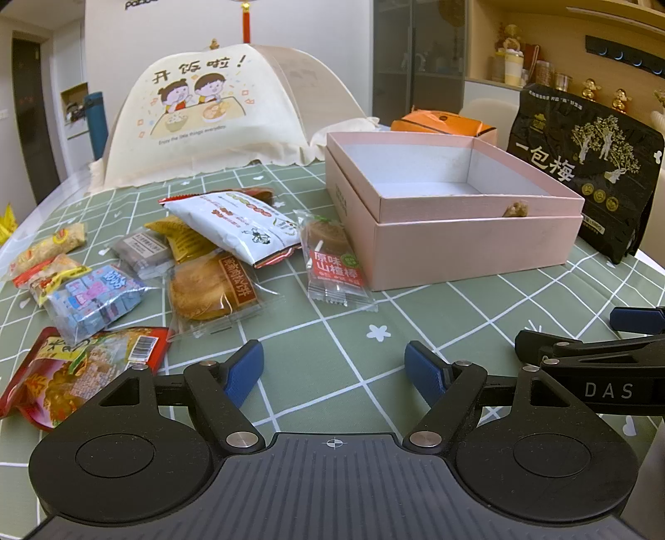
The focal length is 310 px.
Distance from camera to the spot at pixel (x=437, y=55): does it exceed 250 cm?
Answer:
no
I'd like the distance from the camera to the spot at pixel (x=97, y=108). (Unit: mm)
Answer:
614 mm
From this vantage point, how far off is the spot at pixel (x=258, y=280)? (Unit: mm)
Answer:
217 mm
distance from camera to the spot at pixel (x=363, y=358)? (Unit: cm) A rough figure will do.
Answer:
16 cm
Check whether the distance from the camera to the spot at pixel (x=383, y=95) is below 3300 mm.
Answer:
yes
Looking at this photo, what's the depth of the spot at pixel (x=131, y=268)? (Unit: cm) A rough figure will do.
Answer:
23 cm
